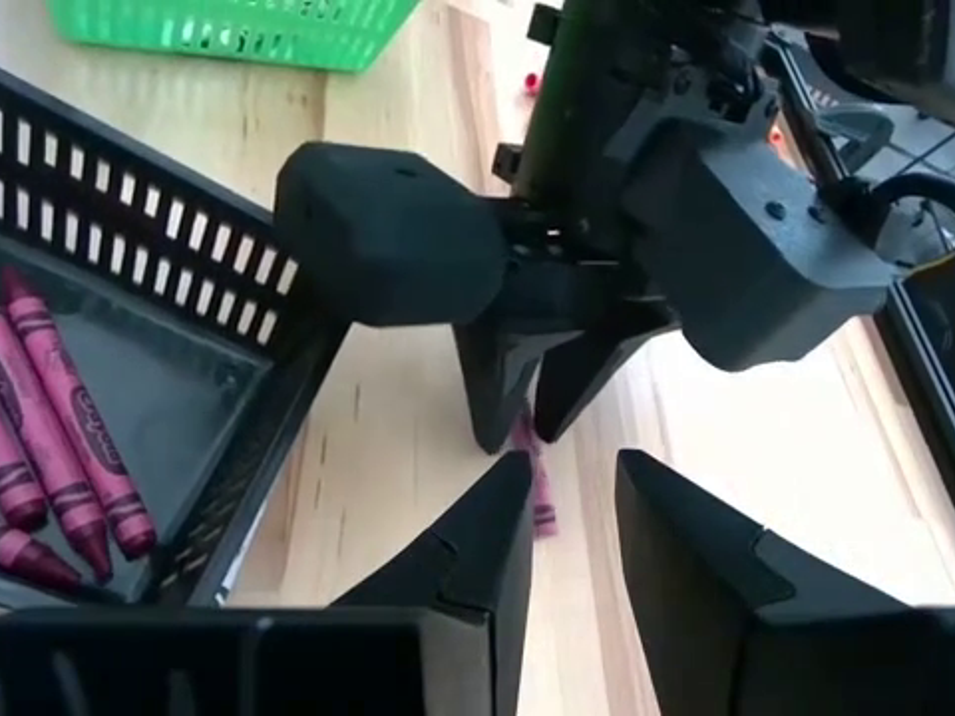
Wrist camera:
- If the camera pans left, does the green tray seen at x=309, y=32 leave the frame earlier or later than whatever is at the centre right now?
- later
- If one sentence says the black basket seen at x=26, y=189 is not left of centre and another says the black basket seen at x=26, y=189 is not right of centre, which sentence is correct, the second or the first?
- the second
